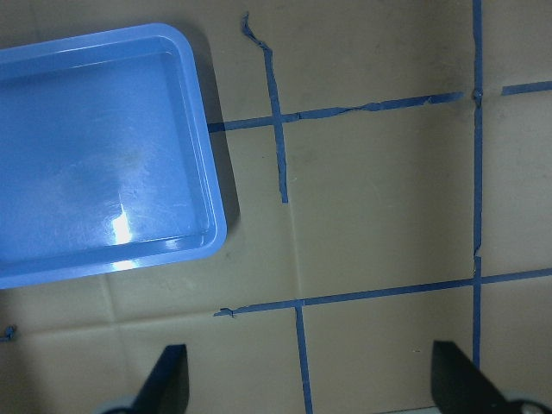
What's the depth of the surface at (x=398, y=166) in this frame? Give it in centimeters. 49 cm, roughly.
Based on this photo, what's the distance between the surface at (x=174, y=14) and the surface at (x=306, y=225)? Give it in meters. Around 0.29 m, point to point.
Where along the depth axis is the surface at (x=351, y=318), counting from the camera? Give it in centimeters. About 54 cm from the camera.
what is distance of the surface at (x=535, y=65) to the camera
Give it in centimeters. I'd estimate 46 cm.
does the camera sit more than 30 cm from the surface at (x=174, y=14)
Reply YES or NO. YES
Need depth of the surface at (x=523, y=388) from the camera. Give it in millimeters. 573 mm.
